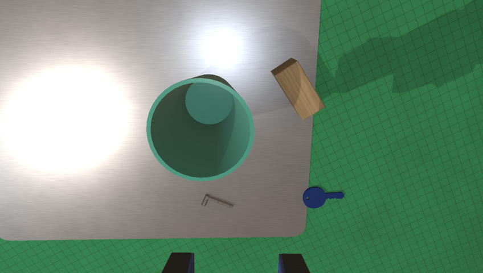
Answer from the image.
Query: For the fingers to point straight at the cup, how much horizontal and vertical travel is needed? No need to be exact.
Result: left by 4cm, up by 2cm
Query: Which ways, and how much each, should the gripper shift so its fingertips land on the block? No need to be exact.
Result: right by 6cm, up by 7cm, forward by 18cm
Query: Is it a move to the right to line the TCP up with the key near [319, 197]?
Result: yes
Query: For the fingers to point straight at the spot at pixel [454, 54], how much horizontal and vertical travel is needed? No need to be exact.
Result: right by 22cm, up by 10cm
Query: distance left right from fingers to the spot at pixel [416, 193]? No need to be exact.
Result: right by 21cm
Query: Given the gripper's current pointing direction, how far ahead of the fingertips is the cup? No need to be exact.
Result: about 19cm
Query: Is the gripper to the left of the hex key near [216, 201] in the image?
Result: no
Query: Are my fingertips within 10cm of the spot at pixel [220, 11]?
Result: no
